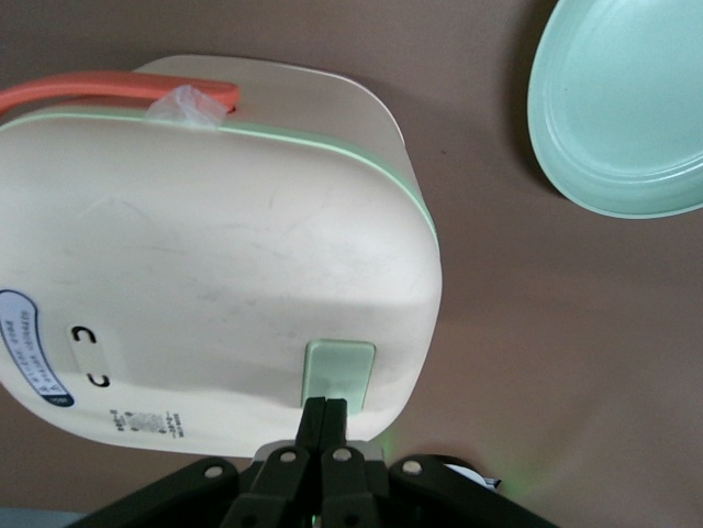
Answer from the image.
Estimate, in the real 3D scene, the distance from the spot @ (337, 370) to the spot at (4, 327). 4.7 inches
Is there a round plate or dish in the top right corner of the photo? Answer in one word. Yes
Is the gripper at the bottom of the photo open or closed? Closed
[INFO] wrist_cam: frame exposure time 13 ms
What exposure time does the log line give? 13 ms
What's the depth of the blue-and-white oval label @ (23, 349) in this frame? 6.1 inches
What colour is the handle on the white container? Orange-red
